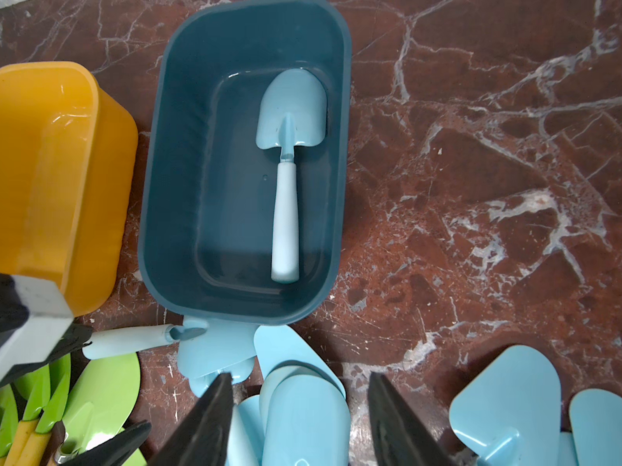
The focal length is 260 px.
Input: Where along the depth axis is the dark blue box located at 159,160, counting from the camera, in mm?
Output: Close to 223 mm.
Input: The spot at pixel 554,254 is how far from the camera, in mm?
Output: 226 mm.
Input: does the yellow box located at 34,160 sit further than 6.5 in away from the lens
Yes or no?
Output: yes
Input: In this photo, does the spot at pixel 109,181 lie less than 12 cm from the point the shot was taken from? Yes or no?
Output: no
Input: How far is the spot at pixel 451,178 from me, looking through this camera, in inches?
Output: Estimated at 10 in.
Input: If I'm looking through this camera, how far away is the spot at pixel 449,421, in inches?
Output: The depth is 8 in.
